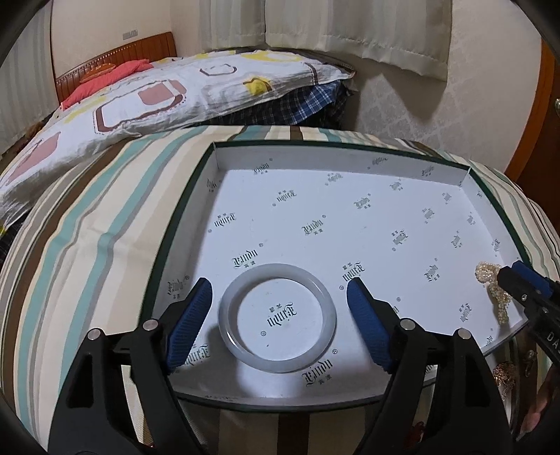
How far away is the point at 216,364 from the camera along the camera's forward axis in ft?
0.336

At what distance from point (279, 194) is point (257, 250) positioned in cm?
6.3

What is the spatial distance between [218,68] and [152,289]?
0.728 meters

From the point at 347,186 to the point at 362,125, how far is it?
81.5cm

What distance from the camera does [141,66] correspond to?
1.176 metres

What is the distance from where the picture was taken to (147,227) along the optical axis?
0.169 metres

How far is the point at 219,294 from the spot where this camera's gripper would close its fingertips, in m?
0.041

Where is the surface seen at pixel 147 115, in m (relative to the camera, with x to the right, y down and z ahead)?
(-0.312, -0.259, 0.386)

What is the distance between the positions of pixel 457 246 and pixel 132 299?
11.31 inches

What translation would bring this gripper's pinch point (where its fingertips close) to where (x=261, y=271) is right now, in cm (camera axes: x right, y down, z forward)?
(-1.2, -0.4, 1.2)

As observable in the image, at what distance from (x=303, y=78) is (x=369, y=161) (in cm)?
56.9

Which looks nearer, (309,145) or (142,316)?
(142,316)

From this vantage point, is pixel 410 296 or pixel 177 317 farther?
pixel 410 296

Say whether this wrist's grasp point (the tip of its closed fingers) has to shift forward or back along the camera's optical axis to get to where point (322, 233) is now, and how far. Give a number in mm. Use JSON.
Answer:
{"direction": "forward", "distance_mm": 38}

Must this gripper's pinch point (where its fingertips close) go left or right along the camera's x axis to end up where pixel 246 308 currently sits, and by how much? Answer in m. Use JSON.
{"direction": "left", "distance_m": 0.021}

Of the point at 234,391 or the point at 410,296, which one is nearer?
the point at 234,391

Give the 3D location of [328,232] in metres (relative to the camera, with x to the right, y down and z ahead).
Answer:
(0.038, 0.005, 0.169)

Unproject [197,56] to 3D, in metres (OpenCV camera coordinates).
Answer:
(-0.554, -1.143, 1.039)

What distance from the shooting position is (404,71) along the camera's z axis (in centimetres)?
54.3

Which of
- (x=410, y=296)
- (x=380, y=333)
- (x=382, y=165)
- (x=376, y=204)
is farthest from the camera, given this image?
(x=382, y=165)

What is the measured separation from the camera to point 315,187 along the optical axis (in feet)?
0.673

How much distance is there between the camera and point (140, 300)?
0.125 meters

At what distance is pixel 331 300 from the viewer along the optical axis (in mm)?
131

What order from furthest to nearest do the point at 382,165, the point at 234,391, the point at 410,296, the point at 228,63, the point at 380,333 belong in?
the point at 228,63, the point at 382,165, the point at 410,296, the point at 234,391, the point at 380,333

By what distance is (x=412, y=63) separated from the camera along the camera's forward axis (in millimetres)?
444

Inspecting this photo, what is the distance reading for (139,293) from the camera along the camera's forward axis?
128mm

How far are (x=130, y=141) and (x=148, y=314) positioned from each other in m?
0.367
